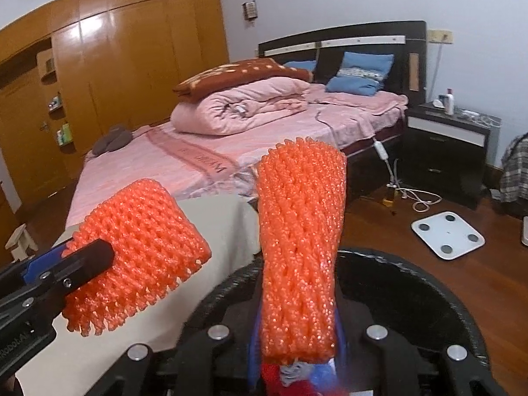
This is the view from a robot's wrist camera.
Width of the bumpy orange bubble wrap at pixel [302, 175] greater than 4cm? no
